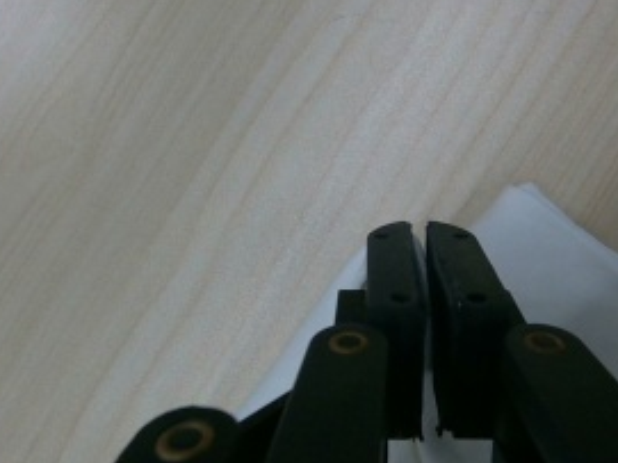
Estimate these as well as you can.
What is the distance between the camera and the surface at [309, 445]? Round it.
The surface at [309, 445] lies at roughly 0.05 metres from the camera.
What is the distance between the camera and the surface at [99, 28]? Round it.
The surface at [99, 28] lies at roughly 0.18 metres from the camera.
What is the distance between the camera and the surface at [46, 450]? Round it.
The surface at [46, 450] lies at roughly 0.18 metres from the camera.
